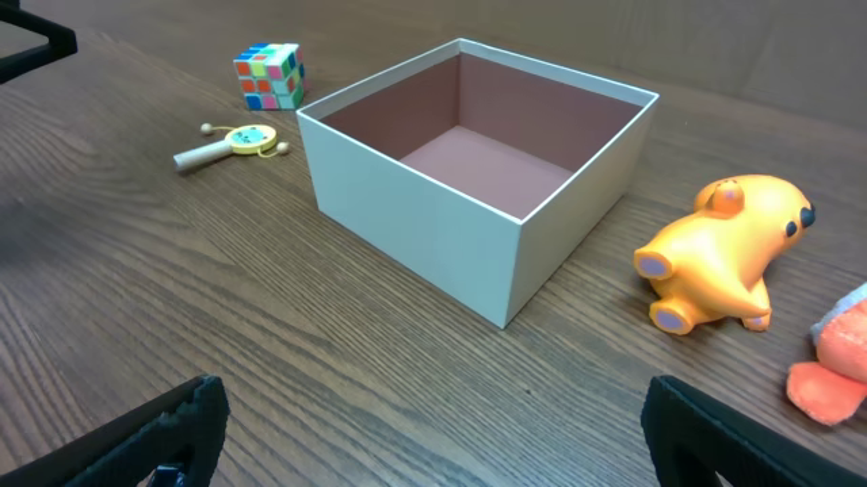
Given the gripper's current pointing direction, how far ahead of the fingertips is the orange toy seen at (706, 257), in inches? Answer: 6.0 inches.
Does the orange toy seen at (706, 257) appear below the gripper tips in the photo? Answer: No.
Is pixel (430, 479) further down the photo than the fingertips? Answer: Yes.
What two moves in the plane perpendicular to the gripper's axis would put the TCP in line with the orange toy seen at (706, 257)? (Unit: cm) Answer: 15.7 centimetres to the right, 4.0 centimetres down.
